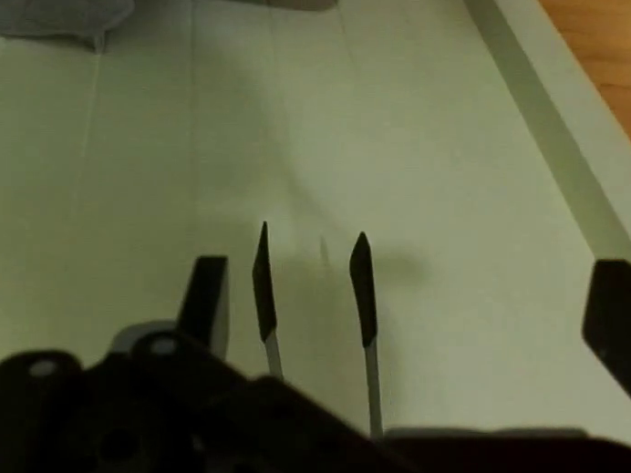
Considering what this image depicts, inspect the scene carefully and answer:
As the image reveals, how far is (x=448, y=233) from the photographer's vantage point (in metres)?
0.57

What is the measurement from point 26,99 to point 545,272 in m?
0.46

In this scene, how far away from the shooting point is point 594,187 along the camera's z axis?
0.61m

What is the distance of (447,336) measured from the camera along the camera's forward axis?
1.615 feet

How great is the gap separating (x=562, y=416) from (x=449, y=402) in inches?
3.19

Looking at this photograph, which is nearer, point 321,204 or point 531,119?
point 321,204

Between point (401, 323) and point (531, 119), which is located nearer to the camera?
point (401, 323)

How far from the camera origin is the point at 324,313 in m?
0.48

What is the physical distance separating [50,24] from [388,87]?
13.24 inches

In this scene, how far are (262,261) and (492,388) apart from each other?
0.604 ft

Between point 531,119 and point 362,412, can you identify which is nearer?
point 362,412

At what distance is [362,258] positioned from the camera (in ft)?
1.69

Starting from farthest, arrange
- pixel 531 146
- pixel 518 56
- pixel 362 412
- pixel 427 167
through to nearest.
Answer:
pixel 518 56, pixel 531 146, pixel 427 167, pixel 362 412

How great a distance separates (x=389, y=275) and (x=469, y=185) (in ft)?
0.49

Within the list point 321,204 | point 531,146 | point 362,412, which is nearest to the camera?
point 362,412

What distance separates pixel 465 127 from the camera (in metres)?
0.68

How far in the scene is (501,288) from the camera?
21.19 inches

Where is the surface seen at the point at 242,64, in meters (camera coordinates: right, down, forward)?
(-0.074, -0.173, 0.660)

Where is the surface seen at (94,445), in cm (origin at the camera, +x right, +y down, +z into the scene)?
(-3.7, 3.5, 11.2)

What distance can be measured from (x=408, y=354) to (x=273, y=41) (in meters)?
0.38

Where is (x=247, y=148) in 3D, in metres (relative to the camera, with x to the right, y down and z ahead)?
(-0.059, -0.077, 0.578)

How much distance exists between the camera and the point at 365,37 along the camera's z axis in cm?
75.2

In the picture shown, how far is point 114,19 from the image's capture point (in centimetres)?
59.9
